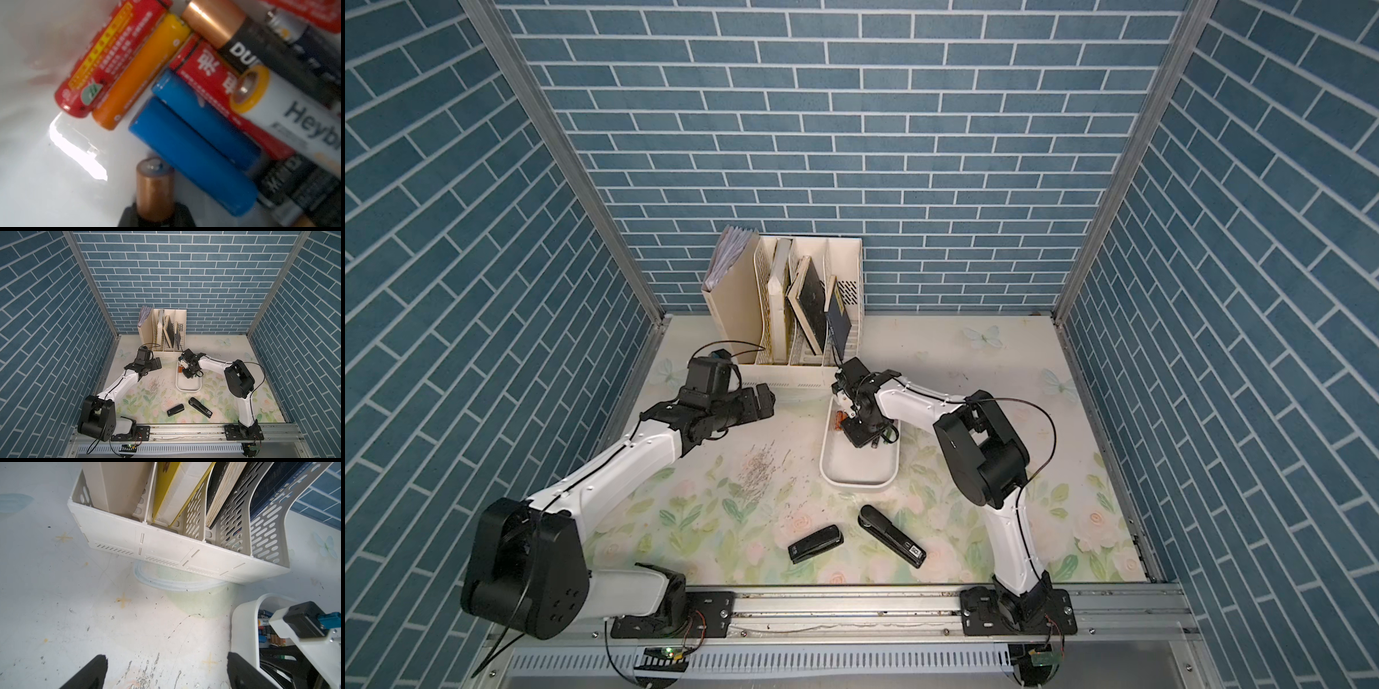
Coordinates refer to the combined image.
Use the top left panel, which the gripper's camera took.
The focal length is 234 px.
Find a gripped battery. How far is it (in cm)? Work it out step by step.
Pixel: (154, 190)
Opposite edges: (140, 220), (171, 219)
Span in pixels = sqrt((171 - 140)^2 + (220 - 219)^2) = 31 px
True span: about 1.2 cm
Depth = focal length * true span / span in pixels = 234 * 1.2 / 31 = 9.1 cm
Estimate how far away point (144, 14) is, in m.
0.073
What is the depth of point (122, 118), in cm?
8.4
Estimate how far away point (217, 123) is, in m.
0.080
